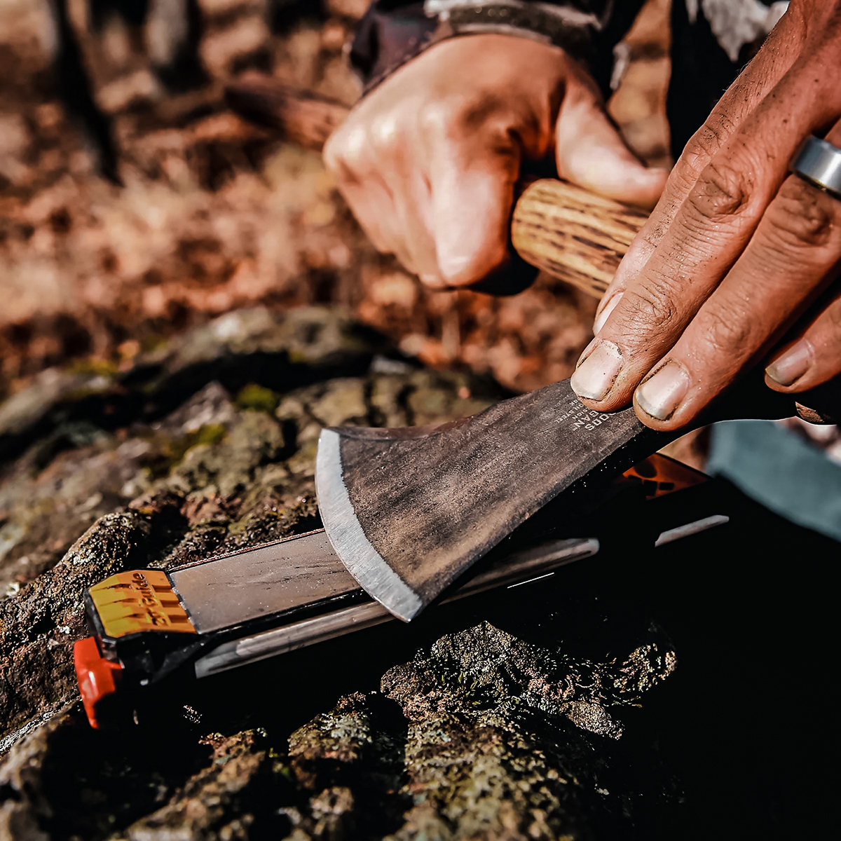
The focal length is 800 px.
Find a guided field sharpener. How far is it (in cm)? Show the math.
Position in the image: (321, 591)
Edges: (74, 657), (715, 495)
Size in pixels = √((715 - 74)² + (657 - 495)²) = 661 px
True size ≈ 16.4 cm
Distance from the camera = focal length · true size / size in pixels = 800 · 16.4 / 661 = 19.8 cm
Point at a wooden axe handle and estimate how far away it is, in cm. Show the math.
Position in the image: (538, 212)
Edges: (228, 87), (622, 256)
Size in pixels = √((622 - 228)² + (256 - 87)²) = 429 px
True size ≈ 14.1 cm
Distance from the camera = focal length · true size / size in pixels = 800 · 14.1 / 429 = 26.3 cm
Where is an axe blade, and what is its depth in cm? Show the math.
Position in the image: (462, 486)
Edges: (331, 537), (676, 433)
Size in pixels = √((676 - 331)² + (537 - 433)²) = 360 px
True size ≈ 9.5 cm
Distance from the camera = focal length · true size / size in pixels = 800 · 9.5 / 360 = 21.1 cm
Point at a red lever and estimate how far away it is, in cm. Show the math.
Position in the image: (94, 676)
Edges: (89, 636), (98, 727)
Size in pixels = √((98 - 89)² + (727 - 636)²) = 91 px
True size ≈ 2.1 cm
Distance from the camera = focal length · true size / size in pixels = 800 · 2.1 / 91 = 18.5 cm
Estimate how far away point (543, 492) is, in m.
0.204
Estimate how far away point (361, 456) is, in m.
0.229
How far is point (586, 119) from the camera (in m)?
0.282
